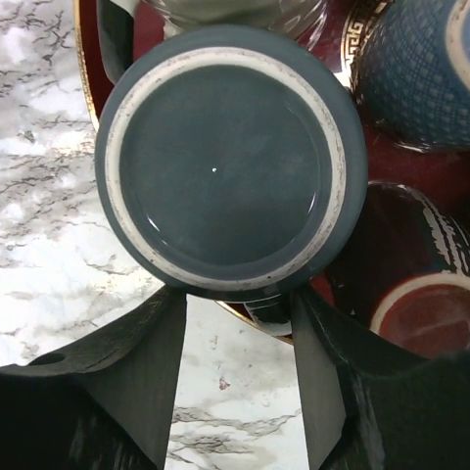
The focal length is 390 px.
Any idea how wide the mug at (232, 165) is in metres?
approximately 0.078 m
